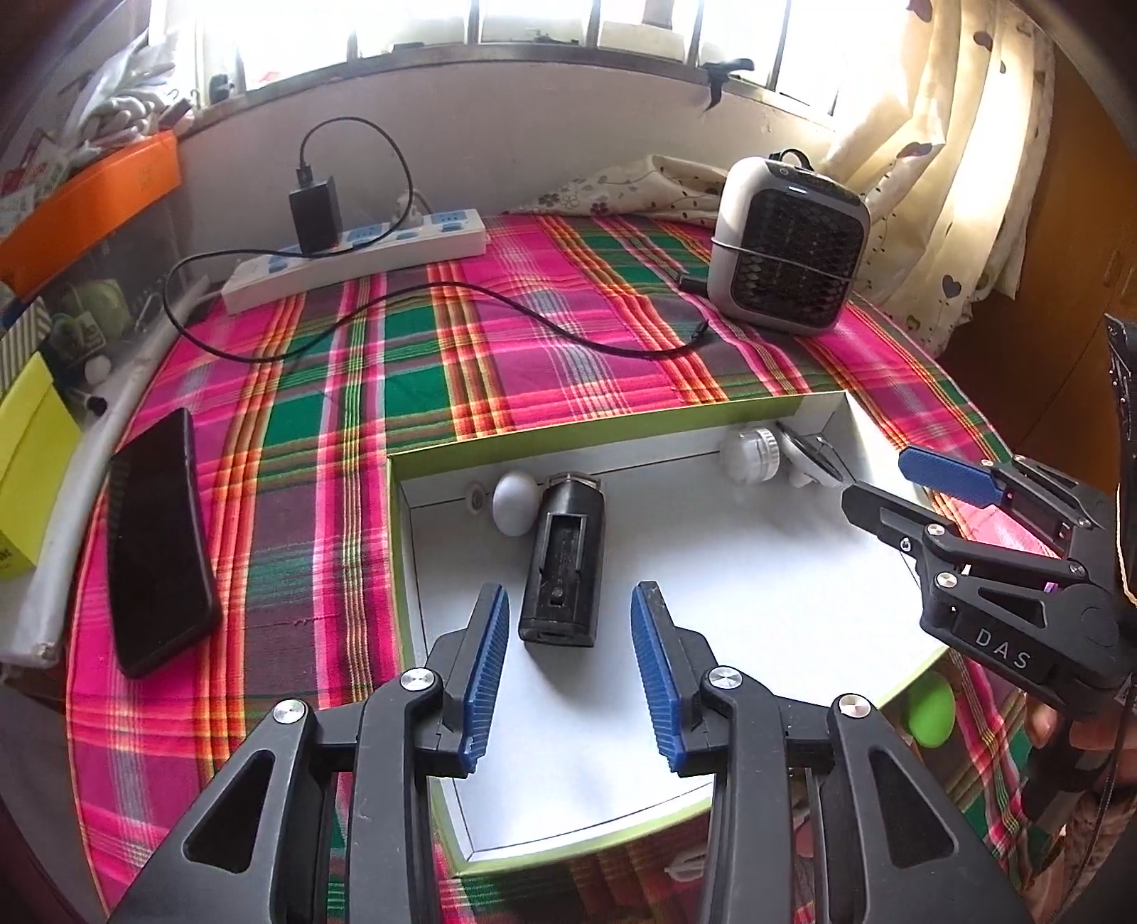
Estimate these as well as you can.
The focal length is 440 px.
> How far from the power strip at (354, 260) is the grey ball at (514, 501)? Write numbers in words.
twenty-nine centimetres
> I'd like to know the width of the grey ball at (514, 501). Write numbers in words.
two centimetres
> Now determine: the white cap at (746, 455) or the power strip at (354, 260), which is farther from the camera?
the power strip
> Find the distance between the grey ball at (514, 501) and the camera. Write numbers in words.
sixteen centimetres
